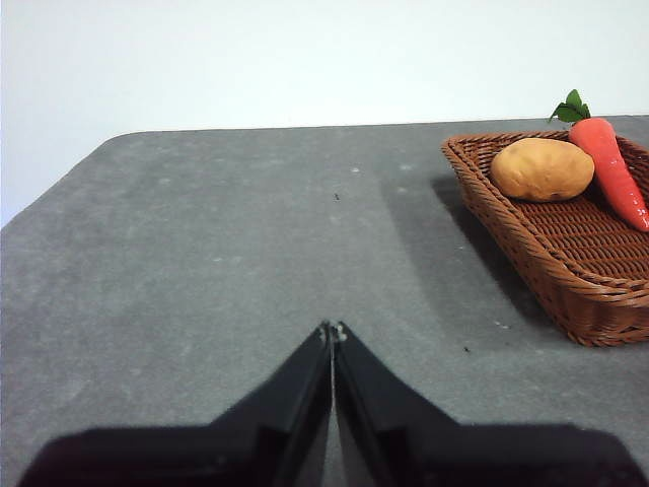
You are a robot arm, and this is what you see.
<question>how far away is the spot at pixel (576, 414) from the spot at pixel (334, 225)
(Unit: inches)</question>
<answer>10.5</answer>
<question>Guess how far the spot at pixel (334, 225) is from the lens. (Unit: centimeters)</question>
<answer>46.3</answer>
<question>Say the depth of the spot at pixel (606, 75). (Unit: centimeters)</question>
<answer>74.7</answer>
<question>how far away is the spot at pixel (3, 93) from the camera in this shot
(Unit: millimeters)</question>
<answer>694</answer>
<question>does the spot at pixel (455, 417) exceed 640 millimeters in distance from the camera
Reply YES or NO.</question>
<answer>NO</answer>
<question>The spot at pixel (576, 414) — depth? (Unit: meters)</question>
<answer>0.265</answer>
